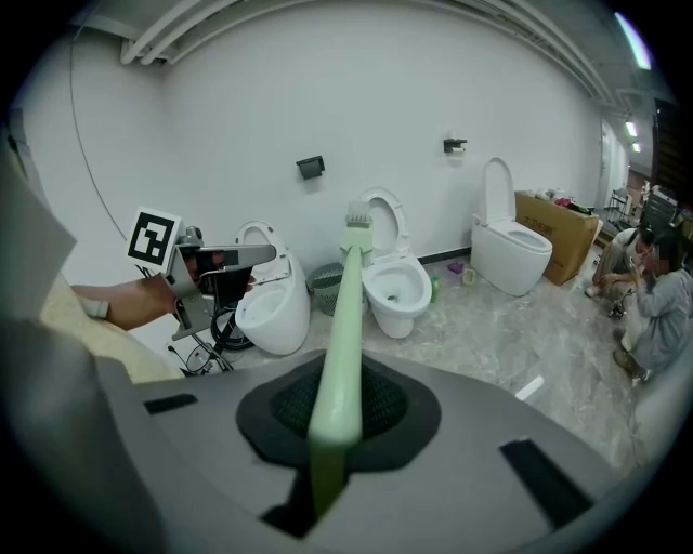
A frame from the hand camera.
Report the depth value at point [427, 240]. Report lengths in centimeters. About 144 cm.
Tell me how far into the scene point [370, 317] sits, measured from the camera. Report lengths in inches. I'd say 46 in.
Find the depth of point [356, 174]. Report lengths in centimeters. The camera is 112 cm from point [356, 174].
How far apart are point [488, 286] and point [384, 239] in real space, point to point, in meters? About 1.02 m.
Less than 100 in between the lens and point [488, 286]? yes
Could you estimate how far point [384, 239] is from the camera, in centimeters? Roughly 103 cm.
